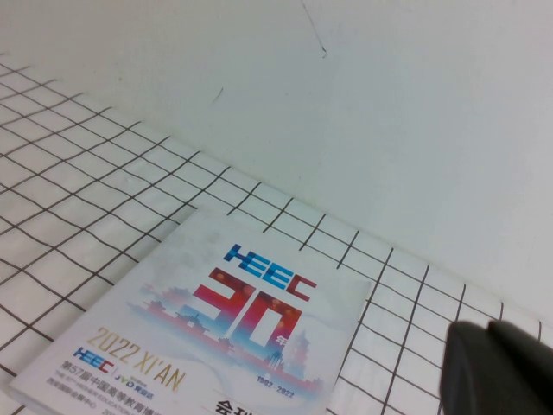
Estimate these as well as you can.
farther one between the spot at pixel (x=123, y=226) and the spot at pixel (x=293, y=391) ... The spot at pixel (x=123, y=226)
the spot at pixel (x=255, y=242) camera depth ... 57.6 cm
3D distance between the spot at pixel (x=293, y=391) and the spot at pixel (x=491, y=122) ... 33.0 cm
